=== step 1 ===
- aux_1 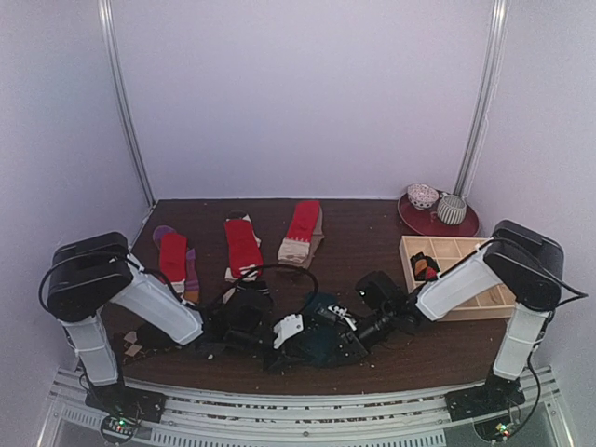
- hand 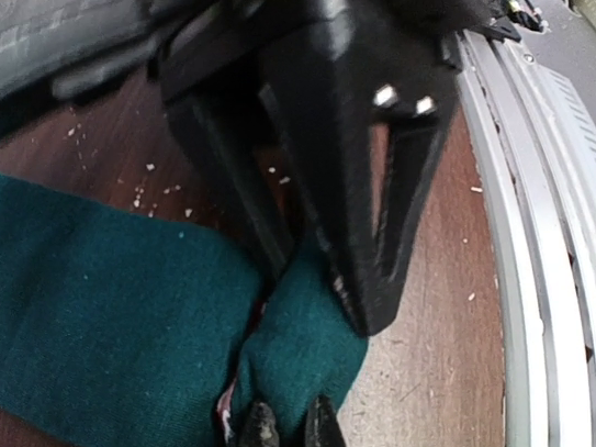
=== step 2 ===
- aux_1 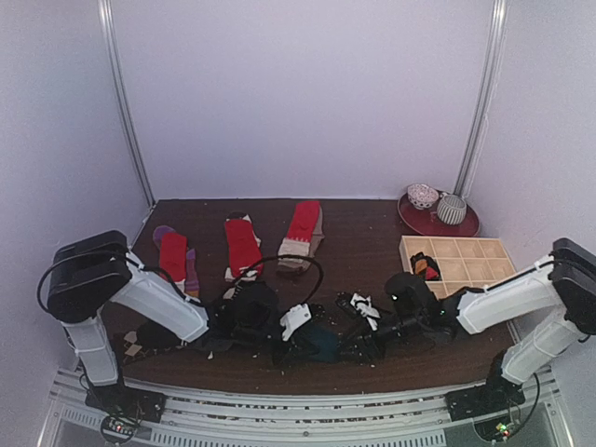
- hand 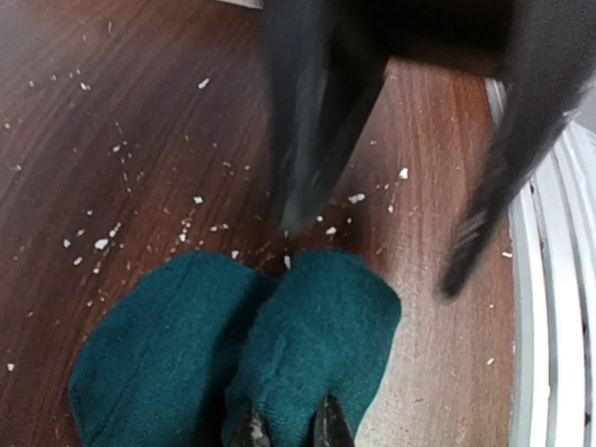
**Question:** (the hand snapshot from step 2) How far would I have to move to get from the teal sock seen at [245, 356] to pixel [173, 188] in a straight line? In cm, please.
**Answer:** Approx. 9 centimetres.

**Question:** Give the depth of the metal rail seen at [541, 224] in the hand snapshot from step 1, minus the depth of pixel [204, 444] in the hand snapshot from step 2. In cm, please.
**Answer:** 6 centimetres.

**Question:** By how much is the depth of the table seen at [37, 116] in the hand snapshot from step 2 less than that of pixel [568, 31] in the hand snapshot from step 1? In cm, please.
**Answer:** 18 centimetres.

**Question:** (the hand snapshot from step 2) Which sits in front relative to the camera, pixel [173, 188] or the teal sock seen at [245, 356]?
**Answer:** The teal sock seen at [245, 356].

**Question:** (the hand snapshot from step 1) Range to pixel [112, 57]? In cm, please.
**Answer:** Approx. 5 centimetres.

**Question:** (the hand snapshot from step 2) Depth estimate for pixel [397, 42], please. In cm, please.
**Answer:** Approx. 12 centimetres.

